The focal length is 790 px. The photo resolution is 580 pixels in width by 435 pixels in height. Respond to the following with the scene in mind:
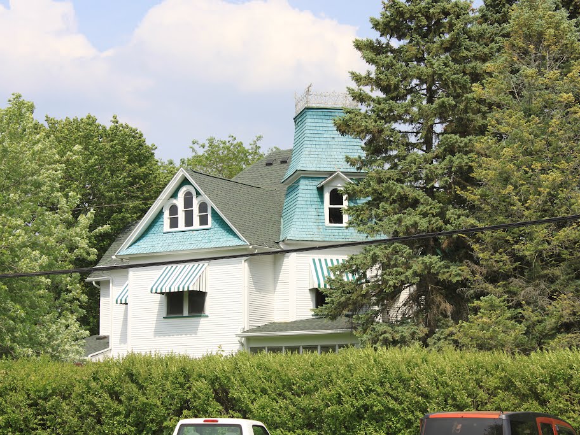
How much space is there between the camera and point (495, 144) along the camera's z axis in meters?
24.0

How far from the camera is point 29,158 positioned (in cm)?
3122

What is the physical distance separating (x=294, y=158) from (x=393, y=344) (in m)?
12.1

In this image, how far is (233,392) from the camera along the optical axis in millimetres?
19090

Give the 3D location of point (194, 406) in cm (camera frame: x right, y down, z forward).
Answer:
(-237, 469, 1959)

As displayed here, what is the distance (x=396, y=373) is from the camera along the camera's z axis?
1765cm

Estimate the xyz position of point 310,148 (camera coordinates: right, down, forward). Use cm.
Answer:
(88, -295, 3374)

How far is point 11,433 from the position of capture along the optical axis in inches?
835

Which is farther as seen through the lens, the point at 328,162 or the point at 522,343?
the point at 328,162

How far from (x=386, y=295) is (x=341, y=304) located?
1496 millimetres

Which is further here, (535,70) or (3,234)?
(3,234)

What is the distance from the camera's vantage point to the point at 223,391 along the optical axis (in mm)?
19690

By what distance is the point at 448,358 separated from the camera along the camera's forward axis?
17.6 m

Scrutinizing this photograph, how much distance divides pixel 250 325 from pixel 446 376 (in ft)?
47.6

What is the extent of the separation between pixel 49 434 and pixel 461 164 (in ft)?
47.2

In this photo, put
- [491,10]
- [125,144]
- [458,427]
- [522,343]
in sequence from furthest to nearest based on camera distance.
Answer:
[125,144]
[491,10]
[522,343]
[458,427]

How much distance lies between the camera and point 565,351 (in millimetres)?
16692

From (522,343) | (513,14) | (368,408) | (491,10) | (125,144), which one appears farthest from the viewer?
(125,144)

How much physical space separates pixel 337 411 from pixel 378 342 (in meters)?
5.04

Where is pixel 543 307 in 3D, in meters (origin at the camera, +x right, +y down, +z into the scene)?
(7.42, 2.63, 22.90)

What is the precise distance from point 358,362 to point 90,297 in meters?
35.8

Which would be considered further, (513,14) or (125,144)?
(125,144)

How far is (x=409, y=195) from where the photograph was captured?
24810mm
